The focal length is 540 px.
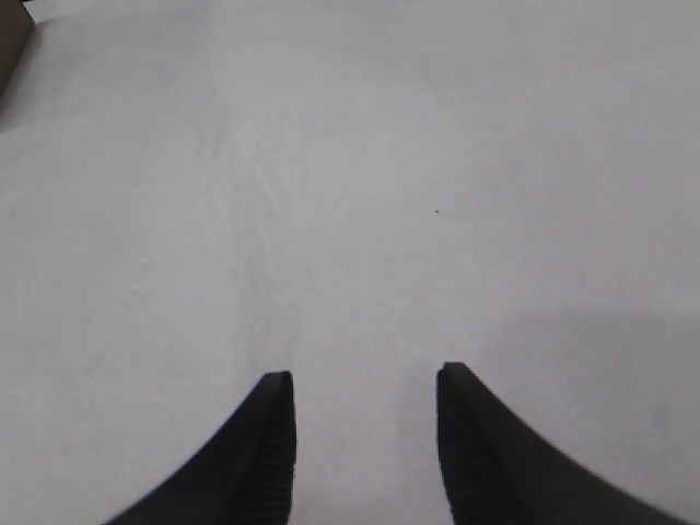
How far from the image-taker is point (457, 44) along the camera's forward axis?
1.105 ft

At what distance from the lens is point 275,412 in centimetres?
9.7

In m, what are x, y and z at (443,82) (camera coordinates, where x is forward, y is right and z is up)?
(0.316, 0.052, 0.092)

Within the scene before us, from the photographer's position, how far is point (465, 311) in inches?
8.78

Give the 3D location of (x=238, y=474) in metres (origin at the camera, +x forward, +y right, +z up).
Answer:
(0.078, -0.017, -0.034)

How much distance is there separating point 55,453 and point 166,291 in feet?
0.26

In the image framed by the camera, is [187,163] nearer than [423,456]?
No

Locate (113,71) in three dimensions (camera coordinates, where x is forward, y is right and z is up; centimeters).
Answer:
(38.8, -17.5, 12.0)

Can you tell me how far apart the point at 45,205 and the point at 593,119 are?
307mm

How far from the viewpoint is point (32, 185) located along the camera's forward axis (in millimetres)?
325

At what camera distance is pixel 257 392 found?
4.04 inches

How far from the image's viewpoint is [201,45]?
1.282 ft

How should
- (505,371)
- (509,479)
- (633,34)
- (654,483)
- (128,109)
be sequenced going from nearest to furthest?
(509,479)
(654,483)
(505,371)
(633,34)
(128,109)

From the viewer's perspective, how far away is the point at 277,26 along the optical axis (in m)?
0.39

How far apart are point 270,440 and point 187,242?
0.648 ft

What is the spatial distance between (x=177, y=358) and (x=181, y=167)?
0.407ft

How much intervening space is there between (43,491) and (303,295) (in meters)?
0.13

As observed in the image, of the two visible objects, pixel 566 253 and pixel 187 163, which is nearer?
pixel 566 253

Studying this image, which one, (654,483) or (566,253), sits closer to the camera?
(654,483)

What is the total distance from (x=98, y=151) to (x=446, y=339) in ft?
0.81

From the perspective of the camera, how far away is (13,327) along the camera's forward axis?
0.854ft

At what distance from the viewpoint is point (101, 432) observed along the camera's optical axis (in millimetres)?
219

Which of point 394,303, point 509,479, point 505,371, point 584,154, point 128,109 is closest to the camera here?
point 509,479
